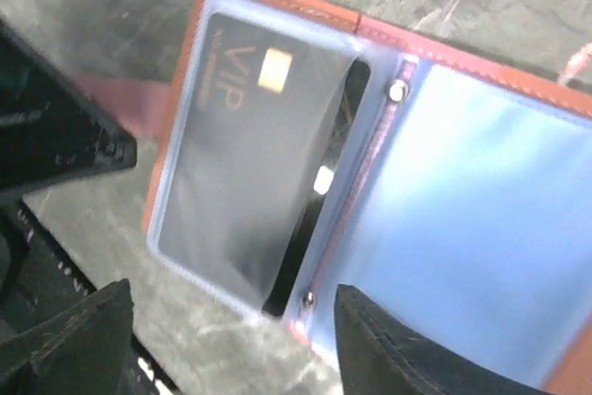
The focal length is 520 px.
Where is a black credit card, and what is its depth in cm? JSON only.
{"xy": [277, 88], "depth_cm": 15.1}
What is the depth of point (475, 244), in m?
0.136
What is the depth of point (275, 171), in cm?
15.7
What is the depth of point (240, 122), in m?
0.160
